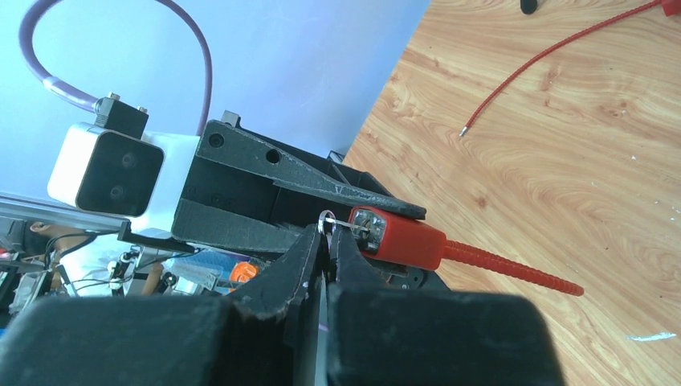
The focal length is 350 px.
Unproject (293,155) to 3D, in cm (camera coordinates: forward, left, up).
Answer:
(19.5, 2.5, 2.0)

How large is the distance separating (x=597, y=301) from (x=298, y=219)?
30.5 centimetres

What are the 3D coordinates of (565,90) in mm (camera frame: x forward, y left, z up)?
(397, -266, 117)

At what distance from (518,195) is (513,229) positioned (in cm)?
4.2

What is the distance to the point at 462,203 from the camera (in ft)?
1.555

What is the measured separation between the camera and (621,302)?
307 millimetres

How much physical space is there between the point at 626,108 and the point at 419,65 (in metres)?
0.349

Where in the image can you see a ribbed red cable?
(514, 270)

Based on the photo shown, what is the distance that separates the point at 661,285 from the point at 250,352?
0.379 meters

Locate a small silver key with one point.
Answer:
(341, 223)

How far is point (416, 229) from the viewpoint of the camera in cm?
14.7

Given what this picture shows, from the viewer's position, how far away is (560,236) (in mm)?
362

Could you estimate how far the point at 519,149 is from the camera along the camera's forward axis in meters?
0.427

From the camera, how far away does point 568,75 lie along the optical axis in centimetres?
40.0

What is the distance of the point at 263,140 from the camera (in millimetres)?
183

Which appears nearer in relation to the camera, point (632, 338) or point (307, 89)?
point (632, 338)

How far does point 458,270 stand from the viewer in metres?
0.452

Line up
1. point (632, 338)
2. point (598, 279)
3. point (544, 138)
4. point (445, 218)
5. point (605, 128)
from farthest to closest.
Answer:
point (445, 218) > point (544, 138) > point (605, 128) > point (598, 279) > point (632, 338)

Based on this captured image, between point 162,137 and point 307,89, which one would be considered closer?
point 162,137
